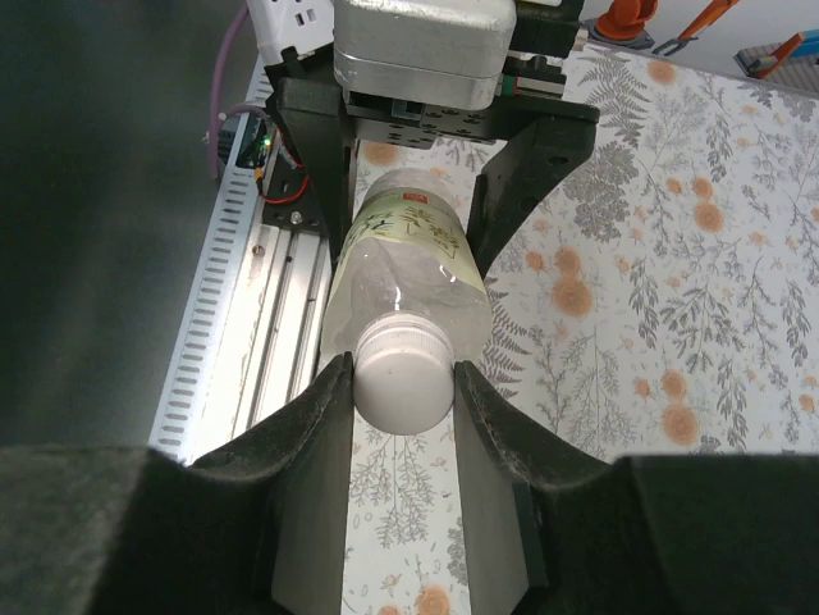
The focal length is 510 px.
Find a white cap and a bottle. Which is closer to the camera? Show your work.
White cap: at (405, 358), depth ≈ 13.7 cm
Bottle: at (407, 306), depth ≈ 16.9 cm
Depths: 13.7 < 16.9
Answer: white cap
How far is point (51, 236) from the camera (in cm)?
48.1
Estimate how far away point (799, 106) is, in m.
0.697
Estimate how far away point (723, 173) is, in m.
0.638
